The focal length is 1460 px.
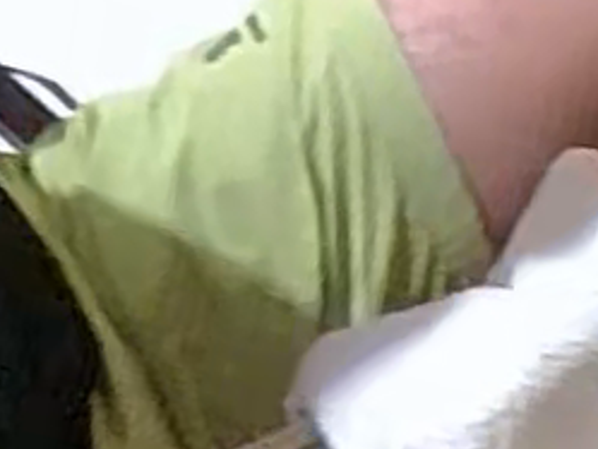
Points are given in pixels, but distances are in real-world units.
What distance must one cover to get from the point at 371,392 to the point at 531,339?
0.103ft

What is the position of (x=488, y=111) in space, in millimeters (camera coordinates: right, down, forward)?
(70, -42, 542)

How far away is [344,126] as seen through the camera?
534 mm

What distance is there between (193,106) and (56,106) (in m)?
0.107

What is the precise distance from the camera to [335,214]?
53.6 cm

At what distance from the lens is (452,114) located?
540 mm

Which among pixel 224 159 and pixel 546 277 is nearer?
pixel 546 277

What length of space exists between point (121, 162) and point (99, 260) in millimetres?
41

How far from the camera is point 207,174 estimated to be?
553 millimetres

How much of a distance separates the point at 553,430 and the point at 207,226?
0.298 metres

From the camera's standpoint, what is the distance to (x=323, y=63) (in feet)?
1.780

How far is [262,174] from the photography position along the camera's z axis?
0.544m

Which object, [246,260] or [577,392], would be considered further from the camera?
[246,260]

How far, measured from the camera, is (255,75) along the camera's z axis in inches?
21.99

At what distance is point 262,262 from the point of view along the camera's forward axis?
0.548 meters

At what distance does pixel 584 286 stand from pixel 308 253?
11.07 inches

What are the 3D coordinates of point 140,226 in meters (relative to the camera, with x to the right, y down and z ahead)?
(-0.057, 0.001, 0.557)

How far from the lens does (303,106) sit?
0.541m

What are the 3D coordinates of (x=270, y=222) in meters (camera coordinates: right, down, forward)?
(-0.010, -0.001, 0.545)

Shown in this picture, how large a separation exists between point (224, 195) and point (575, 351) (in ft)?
0.983

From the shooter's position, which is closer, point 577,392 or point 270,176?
point 577,392
